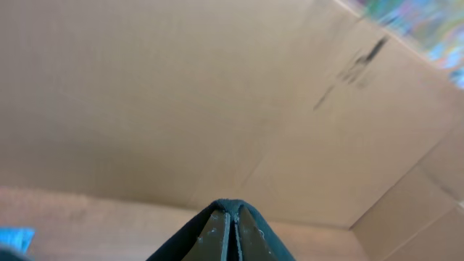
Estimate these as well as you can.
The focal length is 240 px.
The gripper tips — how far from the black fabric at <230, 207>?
It's 0.012 metres.
